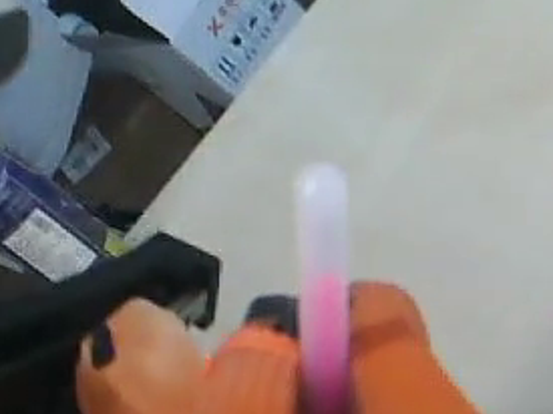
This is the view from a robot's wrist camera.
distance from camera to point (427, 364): 97 mm
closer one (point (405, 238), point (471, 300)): point (471, 300)
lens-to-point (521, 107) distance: 607 mm
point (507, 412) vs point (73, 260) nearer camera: point (507, 412)
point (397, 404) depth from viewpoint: 90 mm
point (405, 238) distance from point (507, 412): 167 mm
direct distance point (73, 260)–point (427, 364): 765 mm
